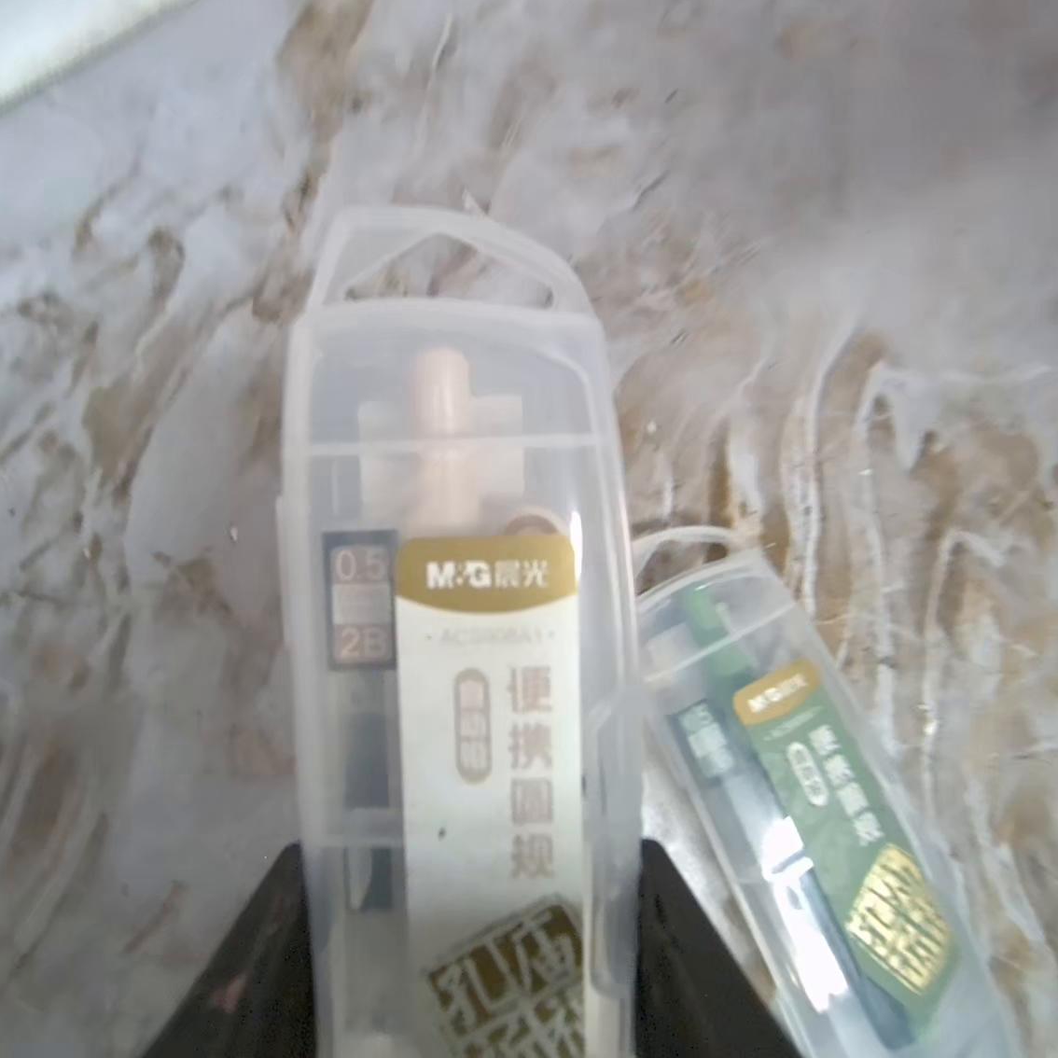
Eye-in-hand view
breadth of the green label at pixel x=856, y=842:
2.2 centimetres
